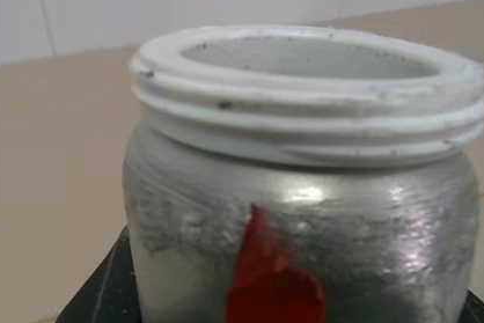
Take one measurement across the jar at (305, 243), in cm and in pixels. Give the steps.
Real size ≈ 4.5 cm
Endpoints: (131, 241), (474, 246)
Apparent size = √((474 - 131)² + (246 - 241)²) = 343 px
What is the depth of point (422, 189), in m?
0.055
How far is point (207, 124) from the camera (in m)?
0.054
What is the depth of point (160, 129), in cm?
5.7
